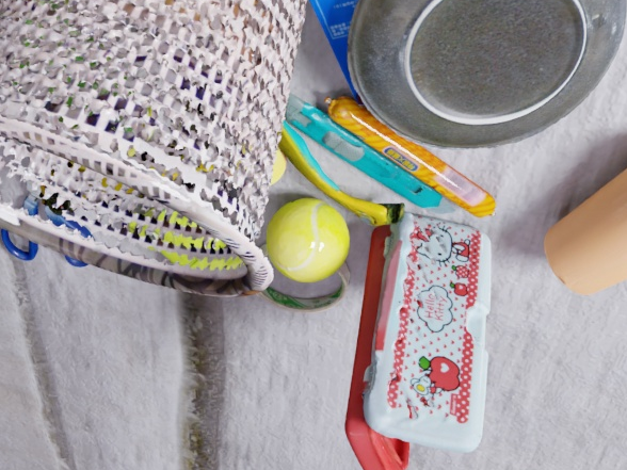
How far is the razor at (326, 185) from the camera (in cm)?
72.1
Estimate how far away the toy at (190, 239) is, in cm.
80.8
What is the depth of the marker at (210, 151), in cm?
73.2
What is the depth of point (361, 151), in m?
0.720
